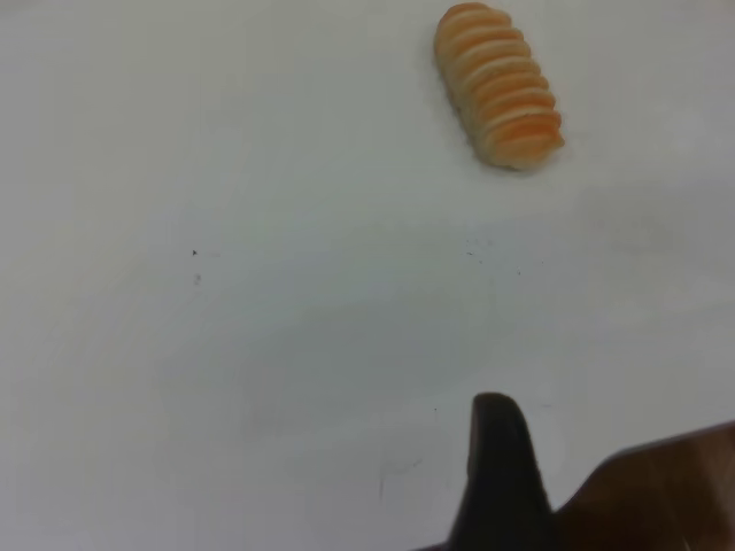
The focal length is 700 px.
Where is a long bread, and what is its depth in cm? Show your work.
Location: (497, 83)
Edges: (453, 107), (537, 66)
Size in the image = √((537 - 453)² + (107 - 66)²) = 93 px
Physical size ≈ 6.7 cm
Depth = focal length × physical size / size in the image = 700 × 6.7 / 93 = 50.4 cm
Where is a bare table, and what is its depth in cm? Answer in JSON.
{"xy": [288, 344], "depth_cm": 45.9}
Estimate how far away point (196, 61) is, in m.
0.579
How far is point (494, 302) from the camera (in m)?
0.461
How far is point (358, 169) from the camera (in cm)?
51.9
